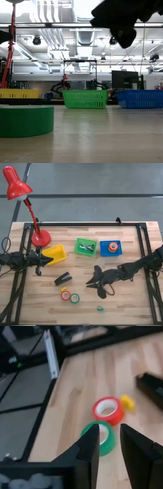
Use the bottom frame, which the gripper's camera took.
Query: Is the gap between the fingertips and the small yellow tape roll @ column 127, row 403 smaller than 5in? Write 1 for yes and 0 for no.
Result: 0
